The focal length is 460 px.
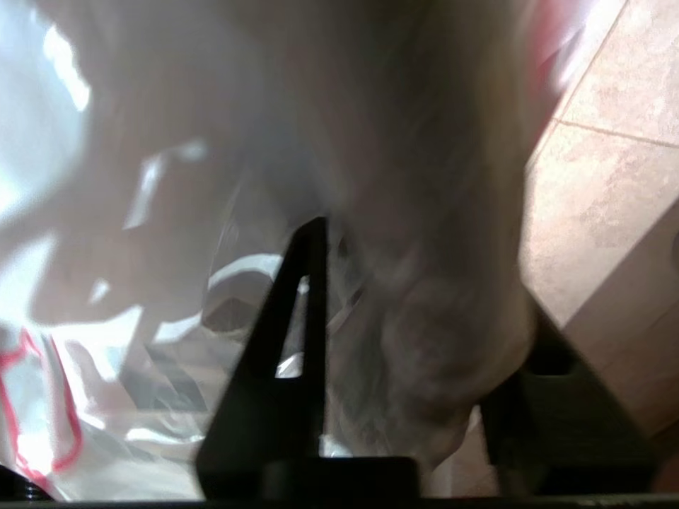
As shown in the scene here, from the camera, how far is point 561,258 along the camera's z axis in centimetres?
51.6

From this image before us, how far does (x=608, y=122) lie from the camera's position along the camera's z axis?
15.40 inches

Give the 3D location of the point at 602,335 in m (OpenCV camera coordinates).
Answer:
(0.377, 0.116, 0.633)

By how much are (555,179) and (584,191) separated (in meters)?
0.040

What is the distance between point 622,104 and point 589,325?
0.345 meters

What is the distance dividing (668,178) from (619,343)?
31.0cm

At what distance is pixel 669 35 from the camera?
0.339 meters

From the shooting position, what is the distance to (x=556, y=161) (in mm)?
420

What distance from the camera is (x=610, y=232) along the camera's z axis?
1.610 feet

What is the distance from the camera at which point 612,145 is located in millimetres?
408

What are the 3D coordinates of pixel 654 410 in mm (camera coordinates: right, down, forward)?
(591, 293, 818)

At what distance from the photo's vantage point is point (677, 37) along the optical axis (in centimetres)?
34.0

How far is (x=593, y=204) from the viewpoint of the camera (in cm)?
45.9

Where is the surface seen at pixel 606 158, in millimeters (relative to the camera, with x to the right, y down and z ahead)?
(254, -92, 418)

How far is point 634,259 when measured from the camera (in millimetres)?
523

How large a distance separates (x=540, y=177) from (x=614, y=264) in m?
0.184

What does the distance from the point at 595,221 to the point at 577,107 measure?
0.496ft

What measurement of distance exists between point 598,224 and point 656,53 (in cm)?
18.6
